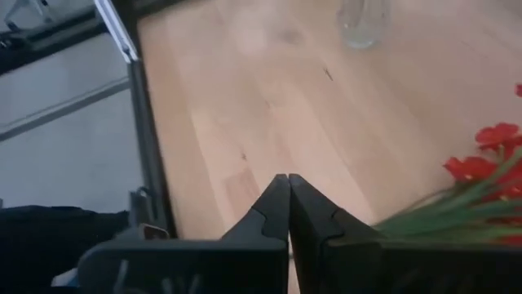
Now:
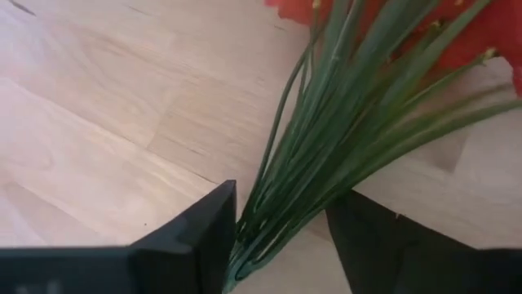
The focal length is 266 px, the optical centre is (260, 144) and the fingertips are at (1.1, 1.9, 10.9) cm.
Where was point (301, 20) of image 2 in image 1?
[454, 175]
